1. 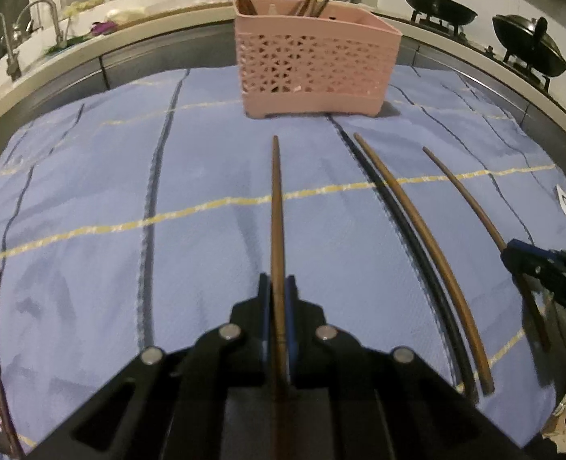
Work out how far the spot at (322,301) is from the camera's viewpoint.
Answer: 13cm.
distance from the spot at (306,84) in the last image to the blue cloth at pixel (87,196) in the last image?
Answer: 22cm.
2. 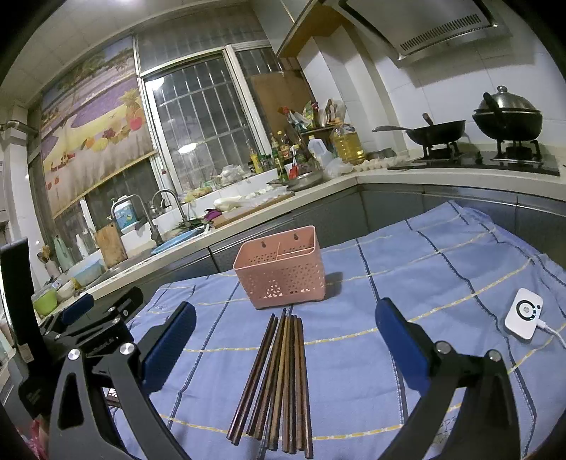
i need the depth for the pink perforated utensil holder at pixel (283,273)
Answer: 39cm.
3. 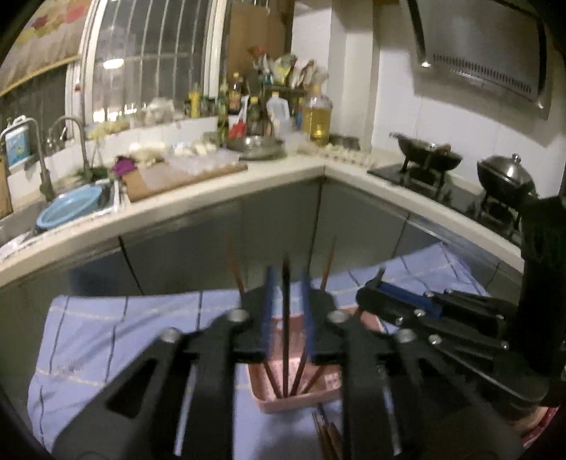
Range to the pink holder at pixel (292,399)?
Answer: 16cm.
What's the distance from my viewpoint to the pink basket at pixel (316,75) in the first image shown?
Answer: 20cm.
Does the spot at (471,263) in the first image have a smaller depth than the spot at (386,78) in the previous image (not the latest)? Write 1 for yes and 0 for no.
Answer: 1
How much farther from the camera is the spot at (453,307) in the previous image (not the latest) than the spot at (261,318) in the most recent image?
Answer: 16cm.
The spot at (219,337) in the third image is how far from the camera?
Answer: 7cm.
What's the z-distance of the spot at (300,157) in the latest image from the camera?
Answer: 88cm.
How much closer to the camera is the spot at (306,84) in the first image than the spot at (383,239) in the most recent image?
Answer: 53cm.
